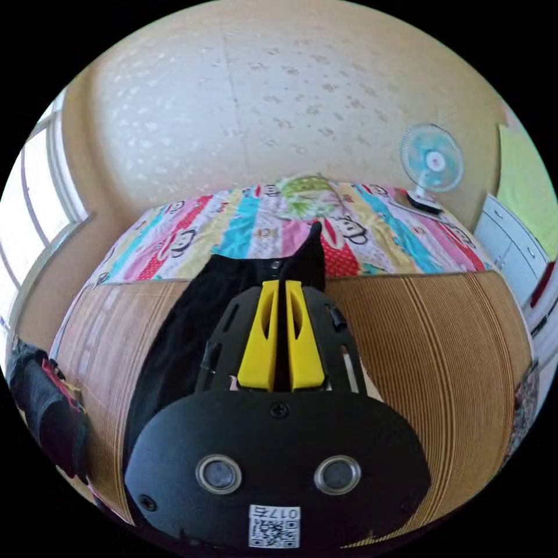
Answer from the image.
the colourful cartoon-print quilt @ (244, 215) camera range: 0.632 m.
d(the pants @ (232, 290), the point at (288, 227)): 0.313 m.
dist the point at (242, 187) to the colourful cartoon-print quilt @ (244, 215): 0.399 m.
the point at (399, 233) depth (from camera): 0.474 m.
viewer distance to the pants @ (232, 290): 0.362 m.
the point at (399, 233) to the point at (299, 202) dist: 0.410 m.
